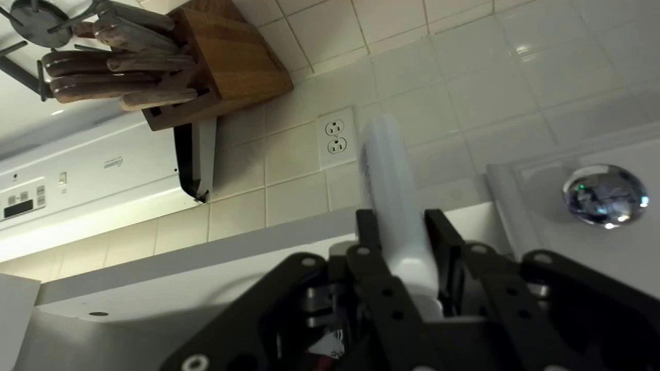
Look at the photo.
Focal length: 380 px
[INFO] depth margin pixel column 33, row 244 over pixel column 250, row 293: 58.5cm
